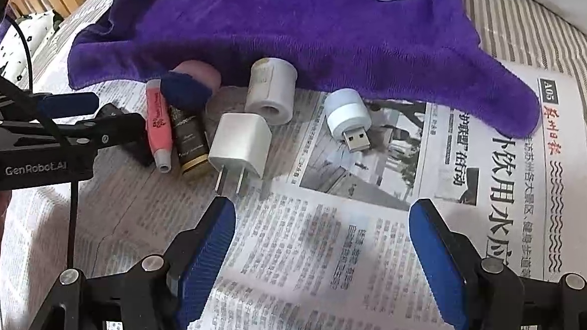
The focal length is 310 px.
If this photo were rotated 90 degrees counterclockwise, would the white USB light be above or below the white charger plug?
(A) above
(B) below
(A)
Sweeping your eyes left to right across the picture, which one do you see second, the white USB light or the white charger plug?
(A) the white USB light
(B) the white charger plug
(A)
